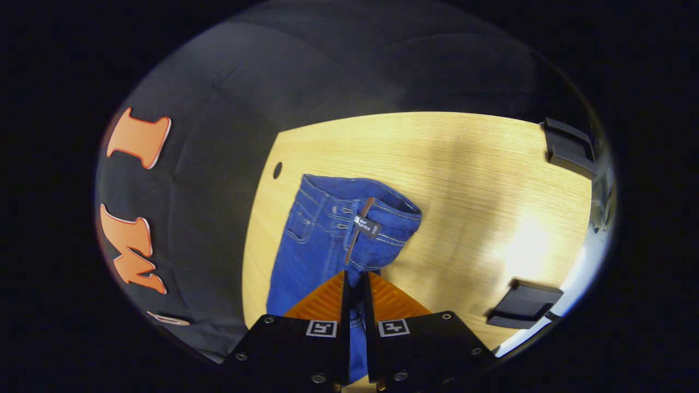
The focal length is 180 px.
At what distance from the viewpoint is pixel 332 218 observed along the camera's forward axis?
0.842ft

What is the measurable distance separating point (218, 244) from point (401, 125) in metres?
0.693

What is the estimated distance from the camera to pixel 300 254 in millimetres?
305

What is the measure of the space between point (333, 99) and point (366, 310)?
0.721m

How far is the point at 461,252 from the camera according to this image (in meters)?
0.146

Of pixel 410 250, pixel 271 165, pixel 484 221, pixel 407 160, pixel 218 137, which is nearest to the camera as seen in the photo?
pixel 484 221

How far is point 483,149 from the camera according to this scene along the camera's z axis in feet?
0.493

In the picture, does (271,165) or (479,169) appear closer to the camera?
(479,169)

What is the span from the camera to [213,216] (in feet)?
1.528

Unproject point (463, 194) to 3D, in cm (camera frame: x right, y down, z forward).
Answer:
(12.2, -0.7, 16.0)

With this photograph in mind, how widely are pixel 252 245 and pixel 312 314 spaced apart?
55.8 cm

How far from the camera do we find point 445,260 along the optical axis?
15.6 centimetres

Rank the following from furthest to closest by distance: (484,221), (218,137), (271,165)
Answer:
(271,165) > (218,137) > (484,221)

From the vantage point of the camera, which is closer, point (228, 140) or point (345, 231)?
point (345, 231)

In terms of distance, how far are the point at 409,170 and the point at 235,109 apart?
1.960 feet

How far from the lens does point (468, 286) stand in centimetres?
12.9

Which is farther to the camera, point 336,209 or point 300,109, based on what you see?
point 300,109

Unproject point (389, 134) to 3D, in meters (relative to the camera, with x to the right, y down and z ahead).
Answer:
(0.061, -0.118, 0.252)

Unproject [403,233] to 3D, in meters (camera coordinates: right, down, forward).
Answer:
(0.055, 0.039, 0.173)

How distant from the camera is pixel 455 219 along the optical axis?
0.529 ft

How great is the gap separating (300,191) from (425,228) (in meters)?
0.266

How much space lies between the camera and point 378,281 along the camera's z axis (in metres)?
0.120

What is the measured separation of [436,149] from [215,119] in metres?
0.615
